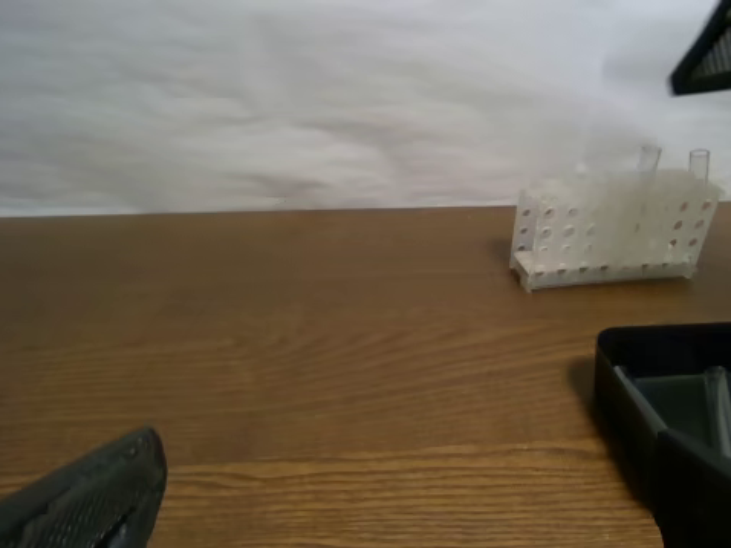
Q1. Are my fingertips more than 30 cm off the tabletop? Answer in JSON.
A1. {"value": false}

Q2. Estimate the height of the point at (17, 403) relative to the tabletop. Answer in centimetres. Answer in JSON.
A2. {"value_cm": 0}

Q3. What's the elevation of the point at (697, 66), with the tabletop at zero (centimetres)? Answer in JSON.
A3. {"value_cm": 21}

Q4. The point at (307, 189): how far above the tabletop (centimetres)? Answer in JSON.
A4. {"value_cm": 3}

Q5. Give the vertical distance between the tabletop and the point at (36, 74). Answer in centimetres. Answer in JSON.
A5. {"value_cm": 17}

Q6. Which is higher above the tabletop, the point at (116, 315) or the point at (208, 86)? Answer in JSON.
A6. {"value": "point at (208, 86)"}

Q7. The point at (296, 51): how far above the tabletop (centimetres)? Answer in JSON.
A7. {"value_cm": 19}

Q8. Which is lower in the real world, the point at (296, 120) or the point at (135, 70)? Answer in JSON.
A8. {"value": "point at (296, 120)"}

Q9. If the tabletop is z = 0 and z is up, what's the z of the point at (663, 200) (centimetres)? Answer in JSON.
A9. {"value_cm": 8}

